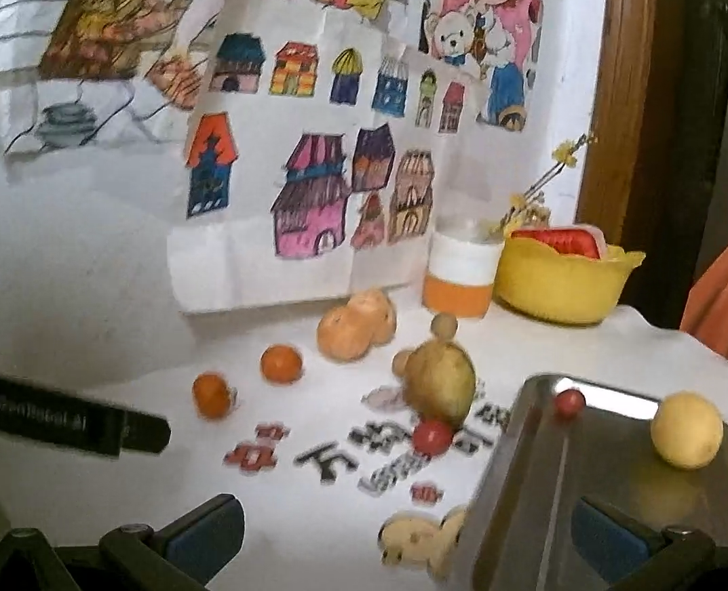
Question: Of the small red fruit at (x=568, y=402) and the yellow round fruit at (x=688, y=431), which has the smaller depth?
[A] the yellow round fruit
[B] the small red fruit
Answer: A

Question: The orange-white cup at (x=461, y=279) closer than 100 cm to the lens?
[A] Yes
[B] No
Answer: A

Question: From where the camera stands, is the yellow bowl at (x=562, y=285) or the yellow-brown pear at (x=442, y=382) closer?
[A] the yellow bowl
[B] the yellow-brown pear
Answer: B

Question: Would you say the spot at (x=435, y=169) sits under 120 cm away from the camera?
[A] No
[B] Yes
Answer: B

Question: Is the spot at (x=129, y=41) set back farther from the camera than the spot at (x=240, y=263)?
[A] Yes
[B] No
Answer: B

